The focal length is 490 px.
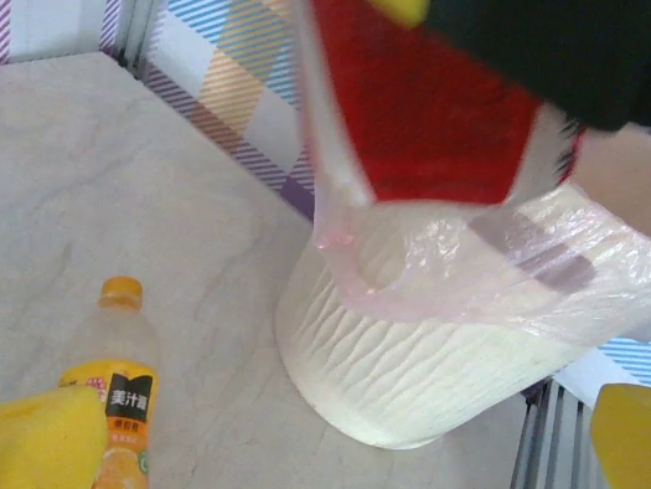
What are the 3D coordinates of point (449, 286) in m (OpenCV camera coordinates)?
(0.072, 0.024, 0.281)

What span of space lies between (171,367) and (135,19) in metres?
0.495

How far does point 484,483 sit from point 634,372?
24.9 centimetres

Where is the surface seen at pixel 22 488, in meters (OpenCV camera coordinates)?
(-0.044, 0.036, 0.074)

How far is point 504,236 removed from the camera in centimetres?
25.3

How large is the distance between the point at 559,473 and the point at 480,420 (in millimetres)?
102

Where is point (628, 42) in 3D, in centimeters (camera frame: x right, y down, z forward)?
(4.4, -2.9, 6.7)

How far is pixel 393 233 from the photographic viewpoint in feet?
0.958

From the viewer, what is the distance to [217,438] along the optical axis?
38.2 cm

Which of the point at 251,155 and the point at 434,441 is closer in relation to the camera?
the point at 434,441

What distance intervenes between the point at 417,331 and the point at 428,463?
19.3cm

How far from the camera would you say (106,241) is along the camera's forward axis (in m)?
0.456

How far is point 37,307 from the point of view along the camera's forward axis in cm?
38.7

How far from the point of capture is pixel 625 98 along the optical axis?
0.071 meters

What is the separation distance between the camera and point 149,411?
12.83 inches

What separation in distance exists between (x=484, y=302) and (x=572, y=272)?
0.168ft

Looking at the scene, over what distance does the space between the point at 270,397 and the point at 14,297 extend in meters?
0.218

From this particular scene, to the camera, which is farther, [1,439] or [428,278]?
[428,278]

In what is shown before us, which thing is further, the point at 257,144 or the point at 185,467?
the point at 257,144

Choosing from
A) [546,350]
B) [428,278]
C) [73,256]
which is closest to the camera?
[428,278]

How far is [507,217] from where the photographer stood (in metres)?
0.247

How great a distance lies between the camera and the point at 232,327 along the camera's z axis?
456 mm

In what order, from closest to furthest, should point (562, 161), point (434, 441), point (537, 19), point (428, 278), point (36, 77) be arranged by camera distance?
point (537, 19) < point (562, 161) < point (428, 278) < point (434, 441) < point (36, 77)
